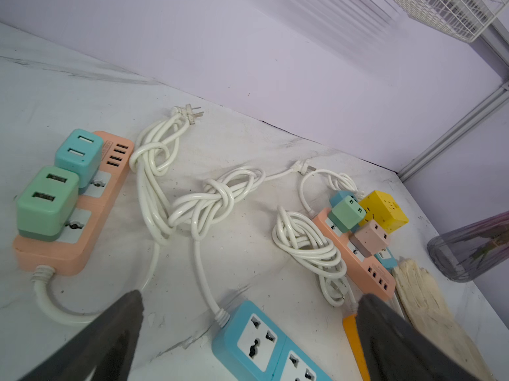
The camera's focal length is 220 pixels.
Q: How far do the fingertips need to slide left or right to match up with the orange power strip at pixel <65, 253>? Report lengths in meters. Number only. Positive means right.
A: -0.160
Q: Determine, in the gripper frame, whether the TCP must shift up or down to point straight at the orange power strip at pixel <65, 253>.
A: down
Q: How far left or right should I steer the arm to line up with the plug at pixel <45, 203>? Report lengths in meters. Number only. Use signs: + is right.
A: -0.154
